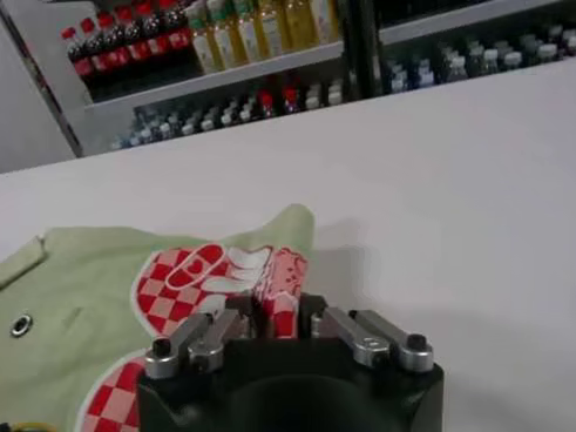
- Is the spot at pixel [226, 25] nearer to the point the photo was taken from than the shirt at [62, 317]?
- no
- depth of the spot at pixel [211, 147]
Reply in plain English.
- In camera coordinates, the spot at pixel [211, 147] has a depth of 486 millimetres.
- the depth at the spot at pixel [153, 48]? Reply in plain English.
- From the lens, the spot at pixel [153, 48] is about 1181 millimetres away.
